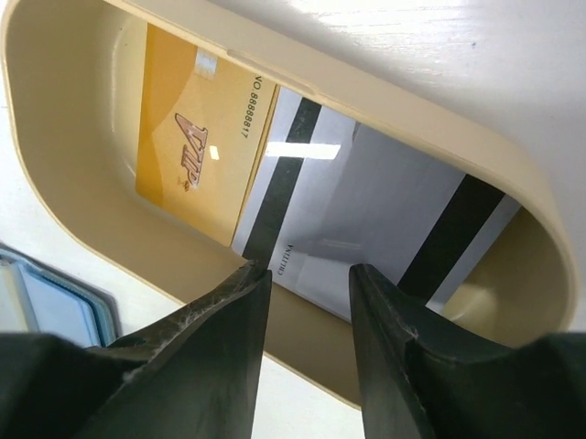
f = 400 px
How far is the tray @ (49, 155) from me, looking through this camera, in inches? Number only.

6.4

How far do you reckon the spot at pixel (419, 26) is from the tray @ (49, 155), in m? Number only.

0.147

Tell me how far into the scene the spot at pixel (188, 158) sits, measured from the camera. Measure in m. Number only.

0.167

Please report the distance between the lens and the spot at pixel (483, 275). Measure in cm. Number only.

13.8

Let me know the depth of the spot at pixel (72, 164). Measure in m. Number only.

0.171

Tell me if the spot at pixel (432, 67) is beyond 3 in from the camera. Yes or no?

yes

